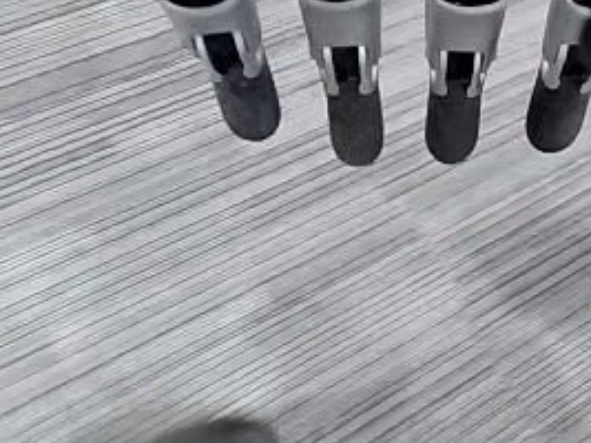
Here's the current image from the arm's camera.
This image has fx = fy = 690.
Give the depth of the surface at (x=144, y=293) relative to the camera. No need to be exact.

It's 56 centimeters away.

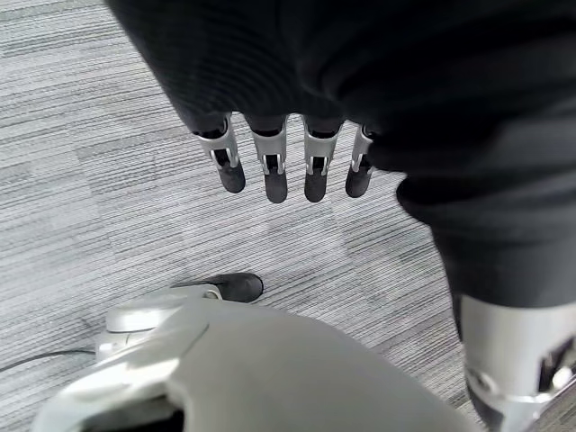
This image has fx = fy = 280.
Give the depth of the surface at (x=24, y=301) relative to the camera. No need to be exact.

It's 47 centimeters away.

